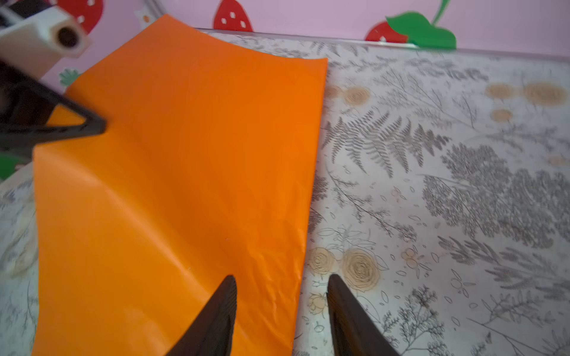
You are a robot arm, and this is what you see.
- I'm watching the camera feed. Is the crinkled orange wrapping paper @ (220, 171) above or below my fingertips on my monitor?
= above
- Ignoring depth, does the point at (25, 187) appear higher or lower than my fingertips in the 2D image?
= higher
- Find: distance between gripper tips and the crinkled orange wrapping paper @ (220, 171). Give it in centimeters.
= 16
